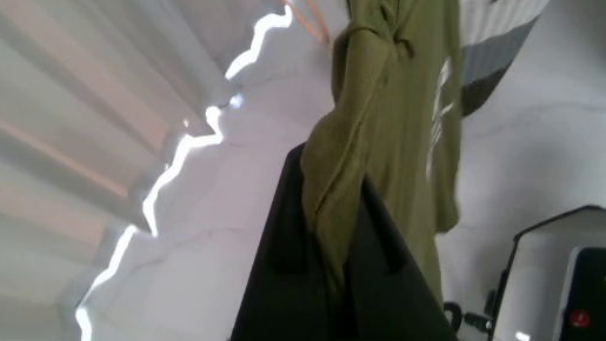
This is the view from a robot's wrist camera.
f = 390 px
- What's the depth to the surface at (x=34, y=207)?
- 1.003 metres
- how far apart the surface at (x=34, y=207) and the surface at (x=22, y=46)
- 0.429 metres
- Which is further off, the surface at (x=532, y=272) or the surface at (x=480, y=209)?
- The surface at (x=480, y=209)
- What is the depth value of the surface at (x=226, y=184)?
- 1.315 metres
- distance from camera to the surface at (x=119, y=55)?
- 1.052 metres
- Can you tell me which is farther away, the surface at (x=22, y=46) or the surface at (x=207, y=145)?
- The surface at (x=207, y=145)
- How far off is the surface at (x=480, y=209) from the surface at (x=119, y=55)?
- 1.089 metres
